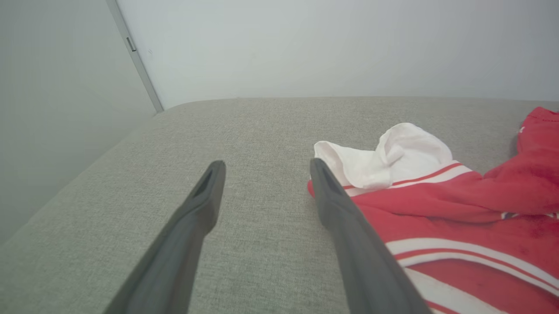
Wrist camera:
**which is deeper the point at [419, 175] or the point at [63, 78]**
point at [63, 78]

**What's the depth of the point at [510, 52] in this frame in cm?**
44.7

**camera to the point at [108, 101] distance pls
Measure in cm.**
53.9

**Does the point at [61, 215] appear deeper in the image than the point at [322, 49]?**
no

